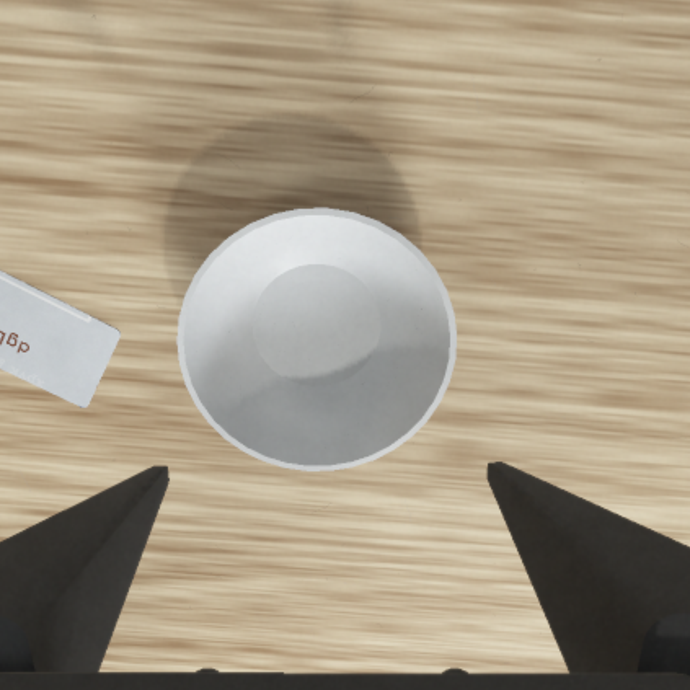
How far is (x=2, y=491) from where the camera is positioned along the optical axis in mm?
274

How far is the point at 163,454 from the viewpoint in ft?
0.89

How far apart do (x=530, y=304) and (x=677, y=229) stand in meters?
0.08

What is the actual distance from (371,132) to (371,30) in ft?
0.14

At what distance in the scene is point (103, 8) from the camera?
0.625ft

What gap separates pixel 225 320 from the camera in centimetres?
23.1

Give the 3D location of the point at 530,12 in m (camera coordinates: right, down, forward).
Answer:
(0.084, -0.151, 0.204)

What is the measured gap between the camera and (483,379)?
267mm

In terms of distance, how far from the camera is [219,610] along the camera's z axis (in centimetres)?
31.5

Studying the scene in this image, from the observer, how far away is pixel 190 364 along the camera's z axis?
0.21 metres

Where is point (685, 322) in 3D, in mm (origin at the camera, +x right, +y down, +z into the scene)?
(182, -14, 262)

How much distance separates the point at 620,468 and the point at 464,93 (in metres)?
0.23

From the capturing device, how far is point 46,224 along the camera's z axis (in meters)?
0.22
